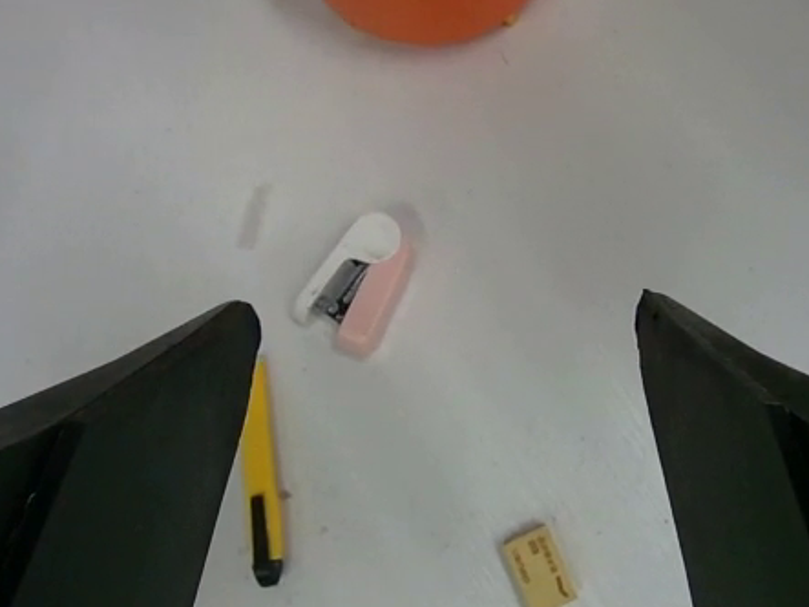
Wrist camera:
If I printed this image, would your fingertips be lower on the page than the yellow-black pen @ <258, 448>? Nope.
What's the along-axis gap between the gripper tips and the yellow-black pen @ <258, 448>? Around 2.2 inches to go.
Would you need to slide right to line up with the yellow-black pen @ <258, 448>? nope
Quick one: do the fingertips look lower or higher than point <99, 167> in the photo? In the photo, the fingertips appear lower than point <99, 167>.
